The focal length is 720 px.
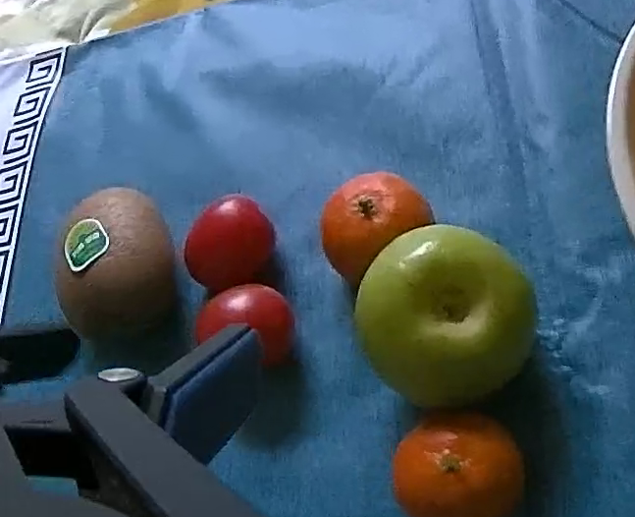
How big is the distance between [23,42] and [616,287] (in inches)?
29.25

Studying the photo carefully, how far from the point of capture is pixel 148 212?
0.270m

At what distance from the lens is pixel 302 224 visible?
0.276 meters

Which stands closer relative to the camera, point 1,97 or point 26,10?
point 1,97

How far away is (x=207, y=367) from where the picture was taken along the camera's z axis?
0.117m

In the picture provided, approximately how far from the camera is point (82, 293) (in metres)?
0.252

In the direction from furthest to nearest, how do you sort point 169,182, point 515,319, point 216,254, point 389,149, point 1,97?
point 1,97
point 169,182
point 389,149
point 216,254
point 515,319

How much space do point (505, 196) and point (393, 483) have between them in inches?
4.33

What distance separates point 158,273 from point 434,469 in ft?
0.398

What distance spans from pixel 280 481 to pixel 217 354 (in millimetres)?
124

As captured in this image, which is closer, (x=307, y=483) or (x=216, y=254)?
(x=307, y=483)

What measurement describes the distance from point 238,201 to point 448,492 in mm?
127

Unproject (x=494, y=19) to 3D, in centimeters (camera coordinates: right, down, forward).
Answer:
(7.4, -10.1, 29.3)

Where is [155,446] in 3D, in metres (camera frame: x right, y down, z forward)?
(-0.019, 0.022, 0.083)

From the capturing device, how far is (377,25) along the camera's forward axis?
0.312m

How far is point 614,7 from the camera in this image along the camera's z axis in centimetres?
27.6

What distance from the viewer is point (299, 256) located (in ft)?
0.883

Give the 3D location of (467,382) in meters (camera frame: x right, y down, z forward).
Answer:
(0.040, 0.034, 0.194)

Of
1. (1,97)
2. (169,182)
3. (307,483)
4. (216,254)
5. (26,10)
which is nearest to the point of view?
(307,483)

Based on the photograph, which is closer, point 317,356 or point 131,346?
point 317,356

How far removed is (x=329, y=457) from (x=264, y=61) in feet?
0.593

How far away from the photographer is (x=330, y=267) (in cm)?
26.3

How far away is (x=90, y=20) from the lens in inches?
29.09
